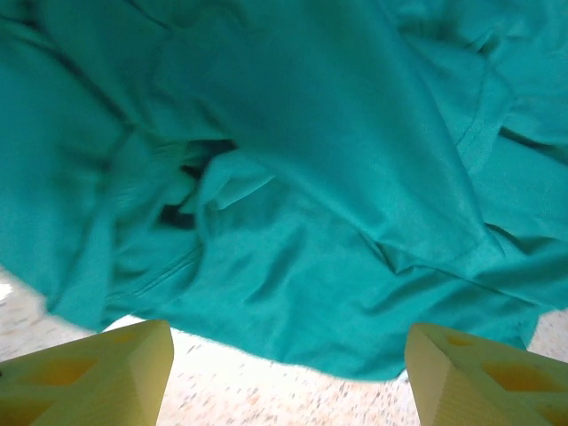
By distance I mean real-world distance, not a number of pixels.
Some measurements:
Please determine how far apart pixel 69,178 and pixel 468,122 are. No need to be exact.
176 millimeters
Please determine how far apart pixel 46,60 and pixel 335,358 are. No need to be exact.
205 millimeters
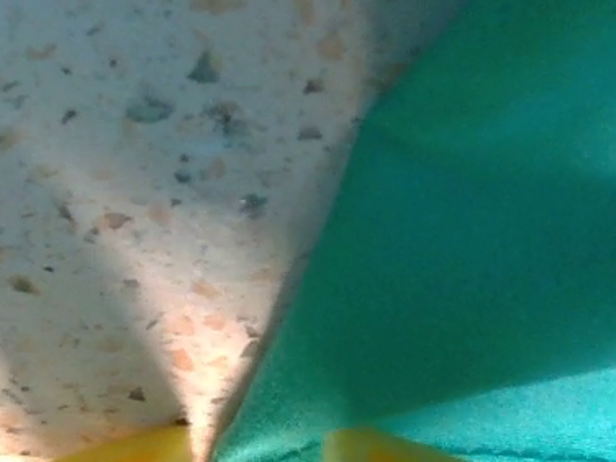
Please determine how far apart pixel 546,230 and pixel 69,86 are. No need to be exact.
52 millimeters
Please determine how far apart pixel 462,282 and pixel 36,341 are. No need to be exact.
50 millimeters
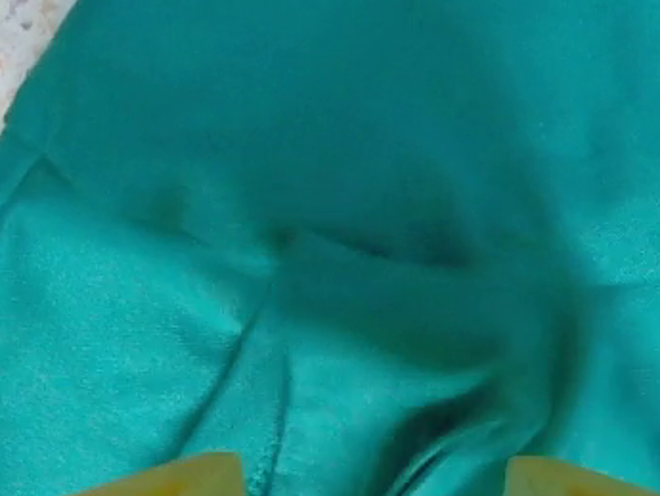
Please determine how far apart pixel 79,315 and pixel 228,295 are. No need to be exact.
27 millimeters
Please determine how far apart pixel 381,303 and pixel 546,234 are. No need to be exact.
35 millimeters
